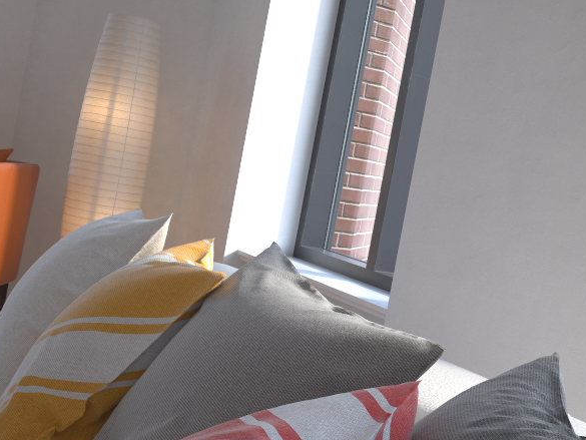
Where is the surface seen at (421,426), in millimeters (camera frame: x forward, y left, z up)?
(856, -124, -200)

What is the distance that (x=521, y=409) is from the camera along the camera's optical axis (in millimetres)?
817

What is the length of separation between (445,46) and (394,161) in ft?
2.72

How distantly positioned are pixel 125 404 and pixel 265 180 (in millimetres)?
2697

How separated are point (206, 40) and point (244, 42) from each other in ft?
1.52

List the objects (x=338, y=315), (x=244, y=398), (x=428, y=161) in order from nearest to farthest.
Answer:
(x=244, y=398) < (x=338, y=315) < (x=428, y=161)

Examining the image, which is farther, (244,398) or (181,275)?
(181,275)

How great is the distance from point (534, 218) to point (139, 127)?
2298mm

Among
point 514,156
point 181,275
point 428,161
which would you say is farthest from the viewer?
point 428,161

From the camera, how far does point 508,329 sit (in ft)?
7.61

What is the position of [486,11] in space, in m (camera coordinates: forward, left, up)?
(2.57, -0.57, 0.61)

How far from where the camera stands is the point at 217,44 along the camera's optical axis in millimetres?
4363

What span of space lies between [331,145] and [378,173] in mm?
354

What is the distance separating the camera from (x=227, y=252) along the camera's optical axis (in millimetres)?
3969

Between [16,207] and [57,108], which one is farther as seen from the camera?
[57,108]

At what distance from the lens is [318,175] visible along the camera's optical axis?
13.3ft

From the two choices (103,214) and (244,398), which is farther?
(103,214)

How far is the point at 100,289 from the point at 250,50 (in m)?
2.60

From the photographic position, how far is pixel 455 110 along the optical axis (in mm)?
2642

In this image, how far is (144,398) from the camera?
1.30 m

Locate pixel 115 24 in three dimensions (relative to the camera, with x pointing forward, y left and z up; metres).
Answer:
(4.09, 0.80, 0.89)

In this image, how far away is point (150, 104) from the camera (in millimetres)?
4153

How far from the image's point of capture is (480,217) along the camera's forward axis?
2.48 metres
